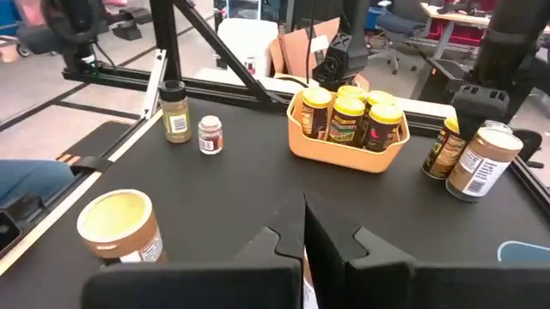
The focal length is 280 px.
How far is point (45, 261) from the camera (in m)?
0.314
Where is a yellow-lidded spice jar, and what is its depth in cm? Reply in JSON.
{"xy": [315, 97], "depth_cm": 48.4}
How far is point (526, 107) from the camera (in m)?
2.895
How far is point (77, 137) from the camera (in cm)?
183.0
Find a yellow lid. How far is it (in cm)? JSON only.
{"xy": [348, 106], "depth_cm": 45.0}
